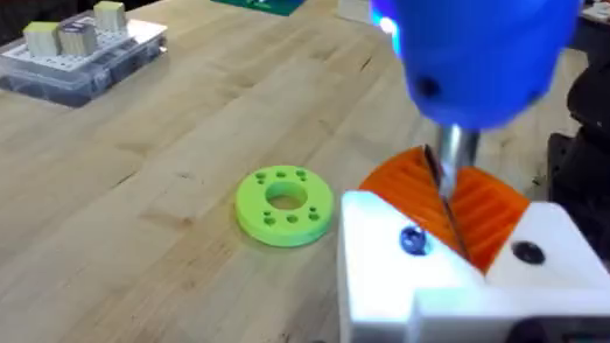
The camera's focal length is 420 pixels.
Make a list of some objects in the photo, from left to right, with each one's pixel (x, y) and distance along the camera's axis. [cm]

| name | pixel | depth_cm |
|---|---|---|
| small yellow-topped block | [41, 39] | 48.9 |
| small yellow-topped block | [109, 15] | 56.7 |
| lime green ring | [303, 225] | 35.3 |

